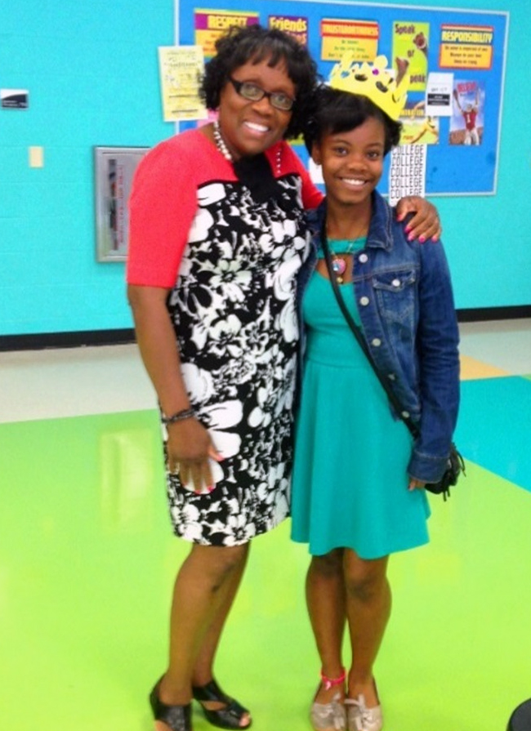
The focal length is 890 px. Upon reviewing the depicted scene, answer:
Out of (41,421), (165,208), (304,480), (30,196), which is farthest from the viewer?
(30,196)

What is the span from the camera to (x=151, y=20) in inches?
208

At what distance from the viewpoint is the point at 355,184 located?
1.80 m

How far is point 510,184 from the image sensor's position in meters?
6.46

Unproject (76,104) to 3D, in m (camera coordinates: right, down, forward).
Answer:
(-1.11, -1.54, 5.23)

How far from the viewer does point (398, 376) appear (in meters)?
1.84

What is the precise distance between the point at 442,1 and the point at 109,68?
232 cm

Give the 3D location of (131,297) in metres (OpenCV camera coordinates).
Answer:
(-0.26, -0.13, 1.73)

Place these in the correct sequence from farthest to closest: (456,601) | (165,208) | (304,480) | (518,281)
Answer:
(518,281), (456,601), (304,480), (165,208)

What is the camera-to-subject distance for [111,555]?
2906 mm

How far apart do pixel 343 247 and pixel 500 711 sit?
1206 millimetres

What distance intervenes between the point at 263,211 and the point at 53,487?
199cm

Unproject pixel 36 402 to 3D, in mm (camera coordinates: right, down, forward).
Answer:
(-1146, 184, 4452)

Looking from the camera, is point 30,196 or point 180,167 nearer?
point 180,167

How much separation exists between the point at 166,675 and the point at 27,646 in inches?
21.8

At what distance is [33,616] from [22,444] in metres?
1.42

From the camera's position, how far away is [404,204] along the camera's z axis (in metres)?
1.88

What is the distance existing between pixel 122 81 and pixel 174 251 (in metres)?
3.97

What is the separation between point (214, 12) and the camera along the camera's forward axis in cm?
538

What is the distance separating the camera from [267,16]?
218 inches

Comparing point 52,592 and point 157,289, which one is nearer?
point 157,289

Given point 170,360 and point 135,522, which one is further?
point 135,522

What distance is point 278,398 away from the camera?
74.9 inches
